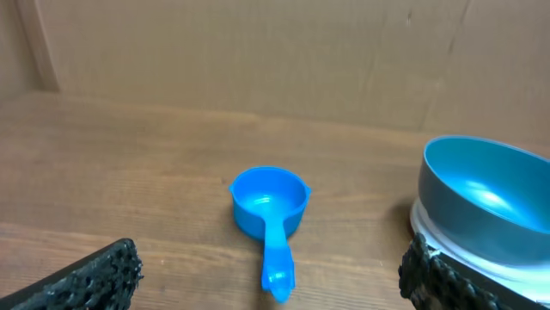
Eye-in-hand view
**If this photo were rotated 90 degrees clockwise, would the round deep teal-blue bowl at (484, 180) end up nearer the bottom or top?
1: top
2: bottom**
2

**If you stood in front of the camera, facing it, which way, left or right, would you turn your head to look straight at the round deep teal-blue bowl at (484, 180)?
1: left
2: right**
1

